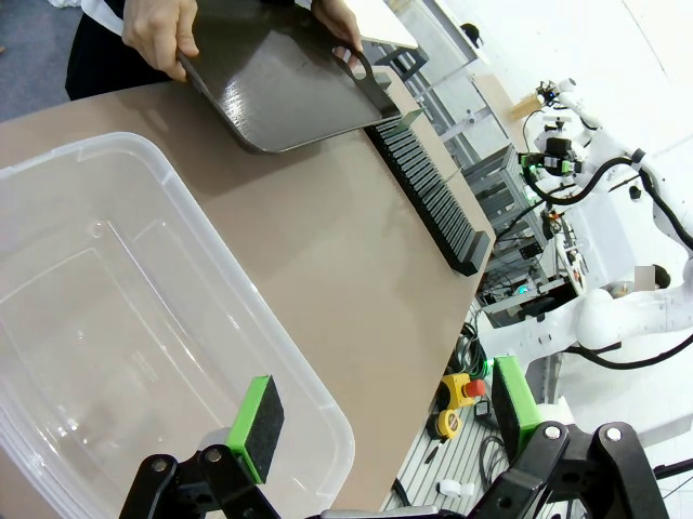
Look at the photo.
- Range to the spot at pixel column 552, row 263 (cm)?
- It's about 251.1 centimeters away.
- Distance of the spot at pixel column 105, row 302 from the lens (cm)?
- Close to 30.3 centimeters.
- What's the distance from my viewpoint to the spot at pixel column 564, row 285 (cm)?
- 246.3 centimeters or so.
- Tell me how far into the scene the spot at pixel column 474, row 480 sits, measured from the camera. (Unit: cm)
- Its depth is about 83.0 centimeters.
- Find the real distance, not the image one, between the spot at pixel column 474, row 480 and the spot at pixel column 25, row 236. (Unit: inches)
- Around 39.1 inches, point to point.
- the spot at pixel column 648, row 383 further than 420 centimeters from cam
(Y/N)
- N
